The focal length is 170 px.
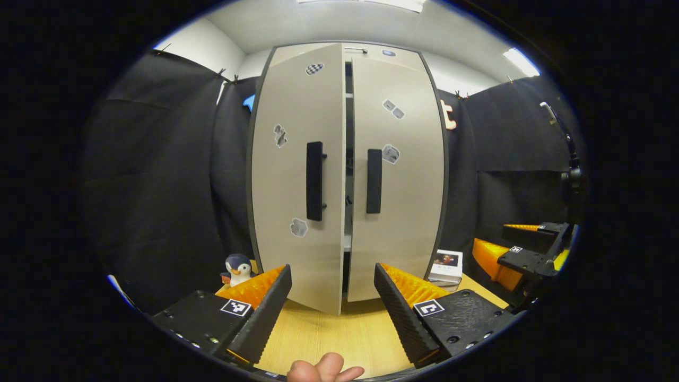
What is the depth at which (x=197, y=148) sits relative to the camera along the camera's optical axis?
2.049ft

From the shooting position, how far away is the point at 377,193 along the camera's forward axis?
0.310m

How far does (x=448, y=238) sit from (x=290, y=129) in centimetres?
117.4

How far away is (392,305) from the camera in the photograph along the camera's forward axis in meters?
0.092

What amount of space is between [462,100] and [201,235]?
2.056 metres

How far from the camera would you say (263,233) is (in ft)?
1.231

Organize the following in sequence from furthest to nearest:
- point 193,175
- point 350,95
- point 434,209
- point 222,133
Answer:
1. point 222,133
2. point 193,175
3. point 434,209
4. point 350,95

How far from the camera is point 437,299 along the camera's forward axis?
0.070m

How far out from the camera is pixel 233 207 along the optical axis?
850mm

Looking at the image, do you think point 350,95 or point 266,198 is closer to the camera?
point 350,95

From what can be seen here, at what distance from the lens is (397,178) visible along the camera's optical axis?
0.322 meters

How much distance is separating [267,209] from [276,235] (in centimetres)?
7.0

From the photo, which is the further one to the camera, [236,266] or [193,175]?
[193,175]

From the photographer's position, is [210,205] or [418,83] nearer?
[418,83]

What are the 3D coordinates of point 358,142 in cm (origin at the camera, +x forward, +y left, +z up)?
(29.8, -3.8, 10.7)

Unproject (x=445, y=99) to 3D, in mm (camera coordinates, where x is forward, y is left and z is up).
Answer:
(875, -793, 791)

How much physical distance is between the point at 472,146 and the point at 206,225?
1800 mm

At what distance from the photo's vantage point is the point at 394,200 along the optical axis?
12.87 inches

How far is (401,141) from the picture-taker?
0.315 m

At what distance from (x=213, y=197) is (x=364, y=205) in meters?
0.916

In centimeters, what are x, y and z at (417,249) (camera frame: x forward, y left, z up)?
(35.8, -19.2, -15.1)

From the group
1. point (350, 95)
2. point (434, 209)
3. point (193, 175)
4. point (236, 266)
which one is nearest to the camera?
point (350, 95)

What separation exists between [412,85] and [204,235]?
1.112 metres
